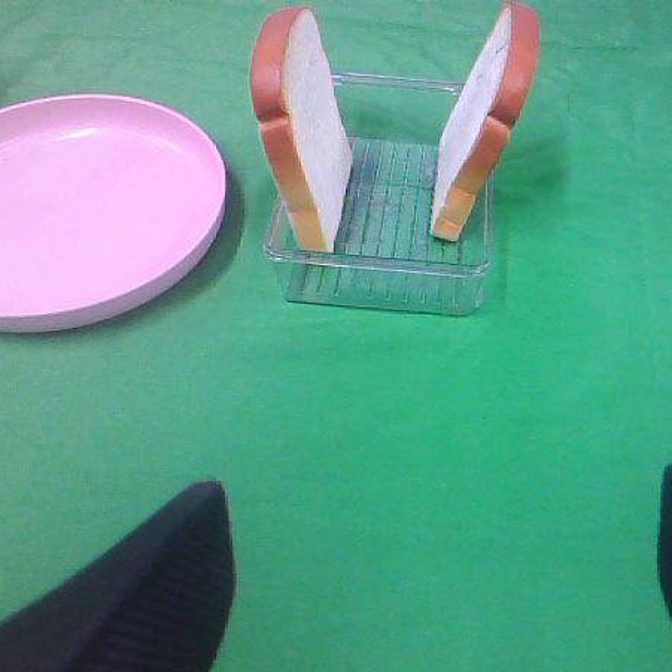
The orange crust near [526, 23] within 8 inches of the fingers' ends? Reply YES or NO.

NO

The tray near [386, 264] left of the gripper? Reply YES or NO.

YES

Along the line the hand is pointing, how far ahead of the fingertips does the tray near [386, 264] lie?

12.4 inches

